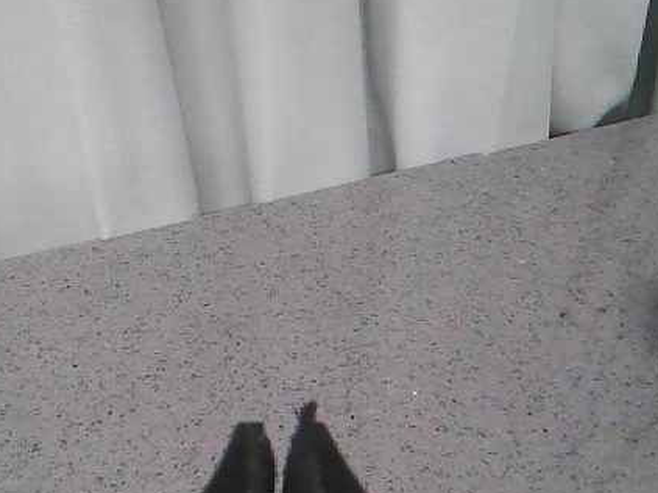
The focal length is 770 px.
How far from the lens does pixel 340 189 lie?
56.0 centimetres

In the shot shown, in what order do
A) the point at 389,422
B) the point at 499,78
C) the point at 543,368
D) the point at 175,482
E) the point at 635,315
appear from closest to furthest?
the point at 175,482 < the point at 389,422 < the point at 543,368 < the point at 635,315 < the point at 499,78

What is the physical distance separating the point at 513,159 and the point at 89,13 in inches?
12.86

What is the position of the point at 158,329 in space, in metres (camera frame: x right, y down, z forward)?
(-0.100, 0.049, 0.445)

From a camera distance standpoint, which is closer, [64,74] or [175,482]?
[175,482]

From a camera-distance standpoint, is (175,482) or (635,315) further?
(635,315)

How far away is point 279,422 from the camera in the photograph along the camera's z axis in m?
0.394

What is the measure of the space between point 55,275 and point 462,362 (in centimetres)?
25.8

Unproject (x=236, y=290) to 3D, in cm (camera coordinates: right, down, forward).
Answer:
(-5.8, 2.8, 47.3)

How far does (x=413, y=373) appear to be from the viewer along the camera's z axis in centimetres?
42.1

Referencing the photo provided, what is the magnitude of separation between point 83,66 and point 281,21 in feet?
0.402

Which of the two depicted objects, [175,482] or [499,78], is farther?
[499,78]

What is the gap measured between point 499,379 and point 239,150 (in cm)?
23.9

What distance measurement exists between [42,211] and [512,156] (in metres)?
0.342

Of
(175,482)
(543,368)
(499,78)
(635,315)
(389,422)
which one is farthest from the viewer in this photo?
(499,78)

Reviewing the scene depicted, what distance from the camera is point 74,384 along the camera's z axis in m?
0.412

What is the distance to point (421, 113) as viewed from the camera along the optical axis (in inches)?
22.05

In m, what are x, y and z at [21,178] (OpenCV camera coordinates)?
(-0.200, -0.044, 0.489)

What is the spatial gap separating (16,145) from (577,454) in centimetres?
36.8

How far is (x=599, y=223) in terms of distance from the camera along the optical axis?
0.525m

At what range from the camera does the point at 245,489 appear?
0.292 ft

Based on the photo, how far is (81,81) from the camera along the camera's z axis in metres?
0.433

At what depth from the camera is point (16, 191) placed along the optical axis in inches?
19.48
